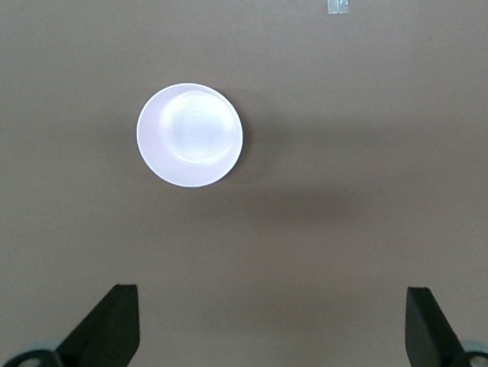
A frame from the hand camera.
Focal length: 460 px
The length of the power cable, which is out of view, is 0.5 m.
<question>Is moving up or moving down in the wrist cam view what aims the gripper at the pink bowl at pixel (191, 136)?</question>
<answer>Up.</answer>
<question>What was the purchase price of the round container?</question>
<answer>The price of the container cannot be determined from the photo.</answer>
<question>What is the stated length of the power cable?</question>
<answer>The stated length of the power cable is 0.5 m.</answer>
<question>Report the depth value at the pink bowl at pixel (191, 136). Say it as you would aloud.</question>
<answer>Twenty-two inches.</answer>
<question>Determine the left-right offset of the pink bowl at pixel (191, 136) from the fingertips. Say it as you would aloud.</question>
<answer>Left: five inches.</answer>
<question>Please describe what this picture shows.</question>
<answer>A round, whitish, bowl-like container rests on a plain greyish-brown surface, with two dark gripper fingers visible at the lower corners and a small piece of clear, shiny material at the top edge.</answer>
